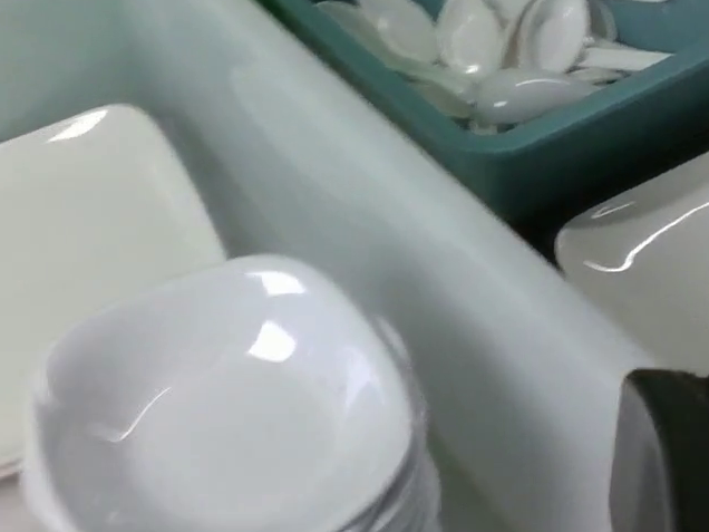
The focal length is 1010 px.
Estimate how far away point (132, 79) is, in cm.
67.9
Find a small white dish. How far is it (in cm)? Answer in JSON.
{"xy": [223, 413], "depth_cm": 35.9}
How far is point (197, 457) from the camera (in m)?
0.349
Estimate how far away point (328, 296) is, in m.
0.364
